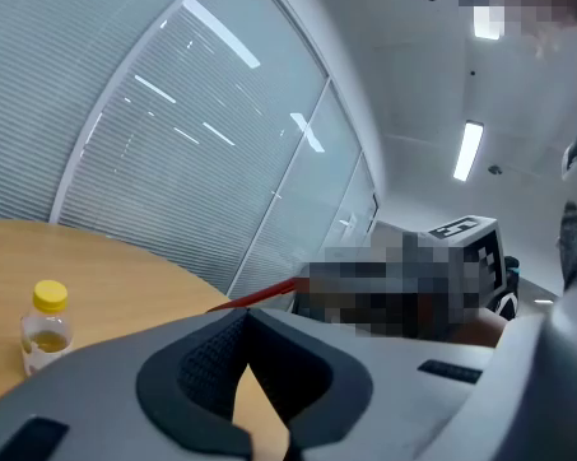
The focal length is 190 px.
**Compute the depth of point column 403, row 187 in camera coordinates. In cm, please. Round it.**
387 centimeters, roughly.

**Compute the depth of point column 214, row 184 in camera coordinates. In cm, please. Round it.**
96 centimeters, roughly.

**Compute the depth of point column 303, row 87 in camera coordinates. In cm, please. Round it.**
119 centimeters, roughly.

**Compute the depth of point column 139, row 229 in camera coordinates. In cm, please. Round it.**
72 centimeters, roughly.

